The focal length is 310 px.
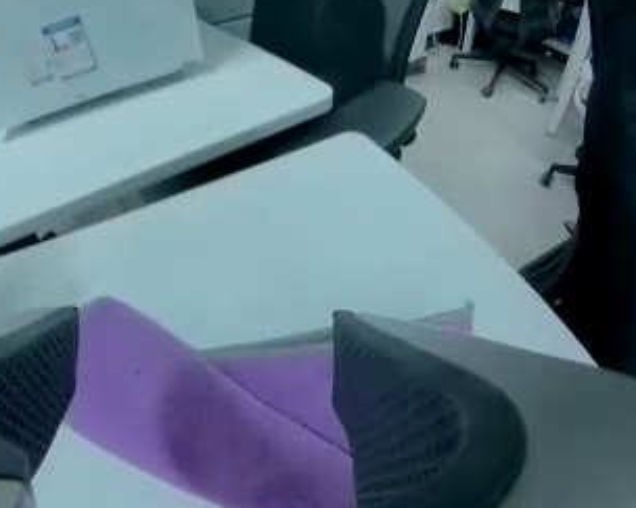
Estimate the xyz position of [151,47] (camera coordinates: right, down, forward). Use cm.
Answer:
(-21.2, -28.2, 32.4)

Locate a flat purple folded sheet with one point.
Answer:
(252, 460)

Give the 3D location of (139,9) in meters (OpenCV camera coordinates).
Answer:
(-0.209, -0.312, 0.275)

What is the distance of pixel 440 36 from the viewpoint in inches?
123.84

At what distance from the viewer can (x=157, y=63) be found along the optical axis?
0.349 meters

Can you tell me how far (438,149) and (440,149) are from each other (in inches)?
0.92

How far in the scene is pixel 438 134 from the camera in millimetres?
2362

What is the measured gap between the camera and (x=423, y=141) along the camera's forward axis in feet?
7.558

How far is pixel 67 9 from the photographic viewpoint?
21.8 centimetres

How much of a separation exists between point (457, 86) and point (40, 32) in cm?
328.0

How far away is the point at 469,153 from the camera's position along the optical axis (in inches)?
90.67

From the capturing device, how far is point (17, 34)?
0.199m

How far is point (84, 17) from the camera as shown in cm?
23.9
